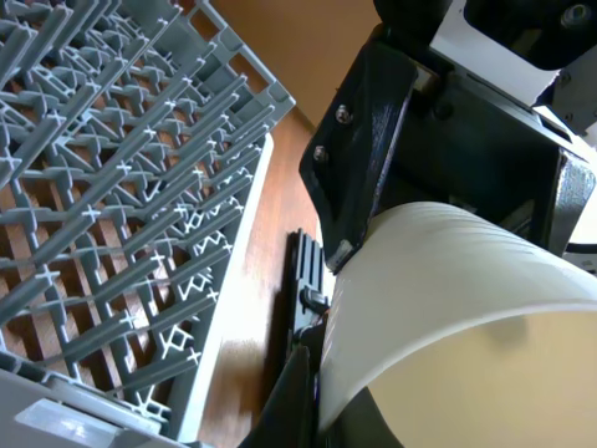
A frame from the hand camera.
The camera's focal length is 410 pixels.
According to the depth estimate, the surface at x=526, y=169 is 16.3 centimeters from the camera.
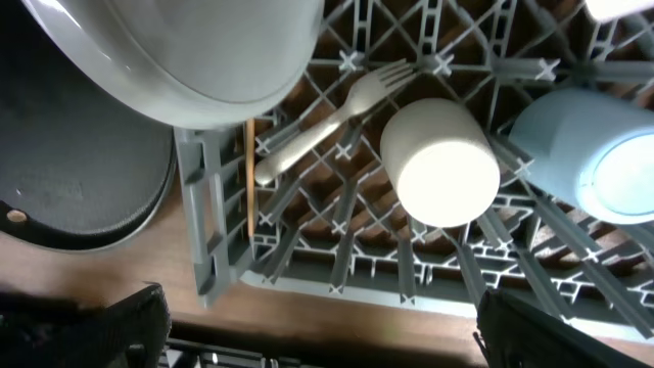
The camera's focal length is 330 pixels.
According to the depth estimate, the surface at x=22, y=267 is 44.9 centimeters from the camera.
